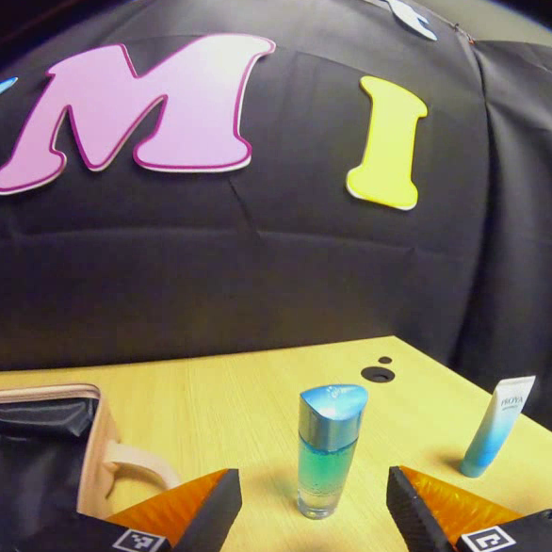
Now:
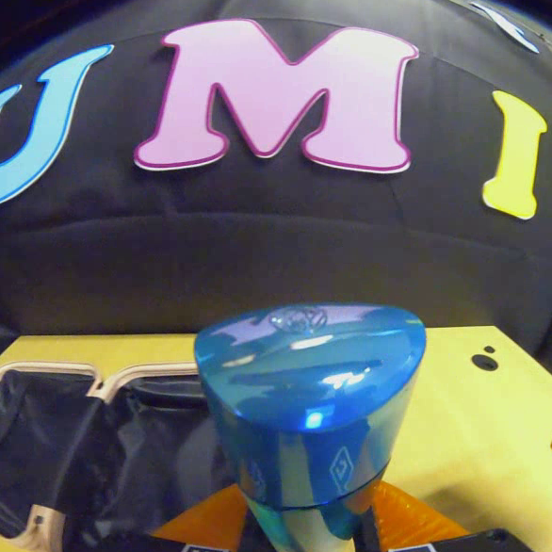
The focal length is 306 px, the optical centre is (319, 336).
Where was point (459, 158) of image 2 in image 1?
[316, 149]
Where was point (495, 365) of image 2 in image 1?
[391, 375]
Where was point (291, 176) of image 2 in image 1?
[128, 186]
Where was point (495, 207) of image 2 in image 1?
[365, 198]
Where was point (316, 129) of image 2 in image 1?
[149, 135]
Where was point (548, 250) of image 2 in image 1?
[443, 243]
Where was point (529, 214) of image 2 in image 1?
[410, 203]
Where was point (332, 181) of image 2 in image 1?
[170, 187]
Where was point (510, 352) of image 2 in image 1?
[411, 361]
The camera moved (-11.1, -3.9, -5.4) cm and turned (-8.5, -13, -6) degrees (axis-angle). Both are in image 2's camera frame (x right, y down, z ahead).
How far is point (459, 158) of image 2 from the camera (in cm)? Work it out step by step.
In image 1: (316, 149)
Lens distortion: too large to triangulate
Depth: about 34.9 cm
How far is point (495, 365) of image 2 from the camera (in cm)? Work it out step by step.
In image 1: (391, 375)
Lens distortion: too large to triangulate
Depth: about 50.0 cm
